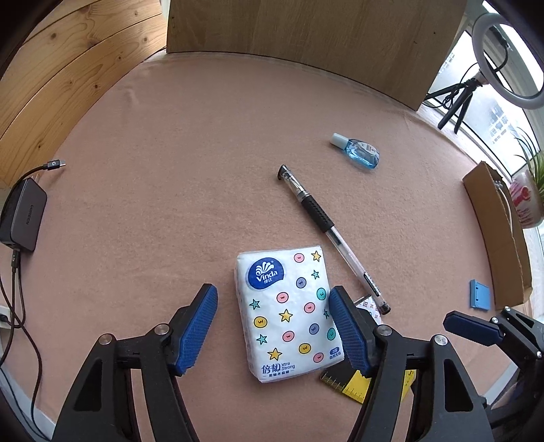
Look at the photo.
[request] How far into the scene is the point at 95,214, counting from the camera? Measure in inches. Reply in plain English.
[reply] That's 5.0 inches.
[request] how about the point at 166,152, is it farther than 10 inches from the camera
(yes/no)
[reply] No.
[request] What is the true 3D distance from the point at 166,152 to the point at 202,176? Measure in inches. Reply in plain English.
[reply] Best guess: 1.9 inches.
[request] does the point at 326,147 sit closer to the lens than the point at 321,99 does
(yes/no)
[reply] Yes.
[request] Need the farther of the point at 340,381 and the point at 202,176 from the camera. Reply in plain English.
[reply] The point at 202,176 is the more distant one.
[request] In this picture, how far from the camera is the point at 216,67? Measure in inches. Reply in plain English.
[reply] That's 9.5 inches.
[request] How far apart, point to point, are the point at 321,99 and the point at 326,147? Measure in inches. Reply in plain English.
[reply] About 4.1 inches, straight-line.
